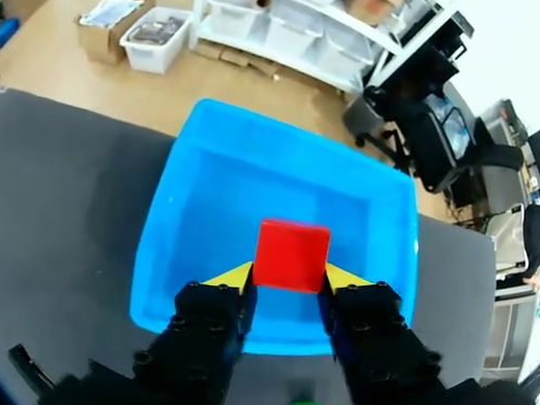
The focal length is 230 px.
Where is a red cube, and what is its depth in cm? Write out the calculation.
Location: (291, 249)
Endpoints: (256, 251), (326, 261)
Size in the image = √((326 - 256)² + (261 - 251)²) = 71 px
Actual size ≈ 3.3 cm
Distance = focal length × actual size / size in the image = 230 × 3.3 / 71 = 10.7 cm
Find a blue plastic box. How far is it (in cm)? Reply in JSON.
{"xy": [240, 167], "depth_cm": 22.3}
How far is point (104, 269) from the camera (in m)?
0.141
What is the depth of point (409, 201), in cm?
21.1
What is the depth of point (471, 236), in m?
0.374
